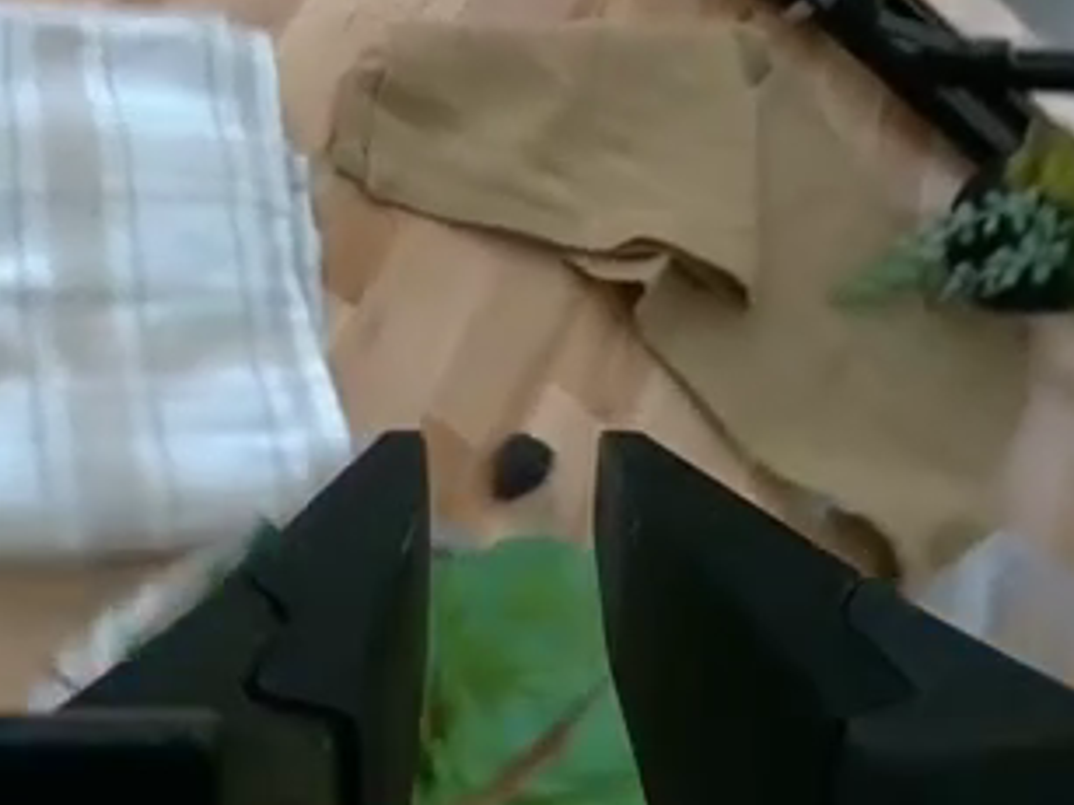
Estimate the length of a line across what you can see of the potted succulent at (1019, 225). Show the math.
Real span ≈ 9.6 cm
Opposite edges: (1015, 309), (1025, 141)
Span in pixels = √((1025 − 1015)² + (309 − 141)²) = 168 px
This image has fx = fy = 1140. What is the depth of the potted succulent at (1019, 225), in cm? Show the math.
Distance = focal length × real span / span in pixels = 1140 × 9.6 / 168 = 65.1 cm
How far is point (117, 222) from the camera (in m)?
0.388
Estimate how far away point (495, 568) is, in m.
0.258
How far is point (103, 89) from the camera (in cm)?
40.6
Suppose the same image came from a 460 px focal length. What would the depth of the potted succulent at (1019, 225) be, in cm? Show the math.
Distance = focal length × real span / span in pixels = 460 × 9.6 / 168 = 26.3 cm
